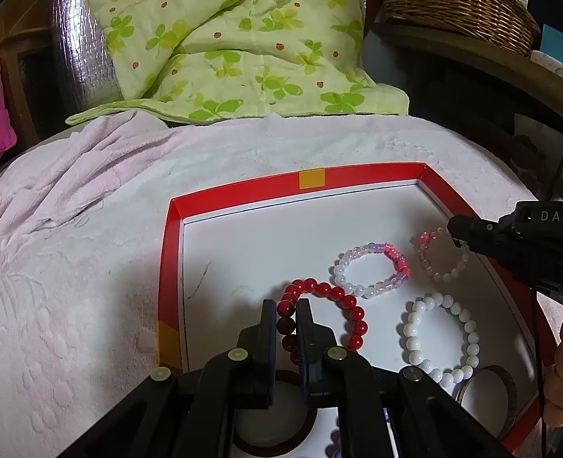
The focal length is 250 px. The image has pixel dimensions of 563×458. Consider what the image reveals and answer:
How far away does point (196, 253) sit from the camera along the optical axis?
184 millimetres

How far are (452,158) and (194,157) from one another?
406mm

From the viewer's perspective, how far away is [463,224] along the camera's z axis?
0.146m

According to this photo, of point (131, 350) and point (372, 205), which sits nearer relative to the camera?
point (131, 350)

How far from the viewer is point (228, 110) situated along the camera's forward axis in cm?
43.2

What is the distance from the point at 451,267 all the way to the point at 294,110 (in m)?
0.387

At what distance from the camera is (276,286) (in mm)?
162

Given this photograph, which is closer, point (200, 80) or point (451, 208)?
point (451, 208)

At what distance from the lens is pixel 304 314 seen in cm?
10.7

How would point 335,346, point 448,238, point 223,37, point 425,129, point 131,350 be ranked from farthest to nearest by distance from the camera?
1. point 223,37
2. point 425,129
3. point 448,238
4. point 131,350
5. point 335,346

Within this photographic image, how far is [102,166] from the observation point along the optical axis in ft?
0.912

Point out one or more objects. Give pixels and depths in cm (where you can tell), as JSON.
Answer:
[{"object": "red bead bracelet", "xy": [346, 304]}, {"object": "pale pink bracelet", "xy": [436, 276]}, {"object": "wicker basket", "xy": [460, 2]}, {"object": "green clover quilt", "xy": [233, 42], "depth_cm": 47.5}, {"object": "white bead bracelet", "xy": [439, 336]}, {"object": "red-rimmed white tray", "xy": [169, 272], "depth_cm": 15.4}]

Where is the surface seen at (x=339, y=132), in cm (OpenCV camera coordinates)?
(9.3, -15.6, 37.0)

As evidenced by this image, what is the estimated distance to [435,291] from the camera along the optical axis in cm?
15.4

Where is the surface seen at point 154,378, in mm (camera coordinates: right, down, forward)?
(-40, 46, 60)

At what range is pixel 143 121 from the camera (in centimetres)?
35.8

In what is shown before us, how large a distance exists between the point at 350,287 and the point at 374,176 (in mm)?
129

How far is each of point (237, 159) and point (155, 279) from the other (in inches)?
7.37
